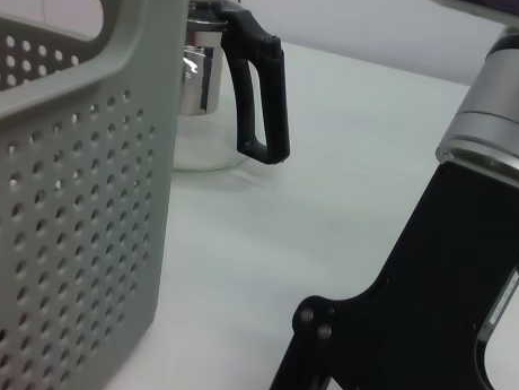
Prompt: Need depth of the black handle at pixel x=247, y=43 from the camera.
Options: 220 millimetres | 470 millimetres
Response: 470 millimetres

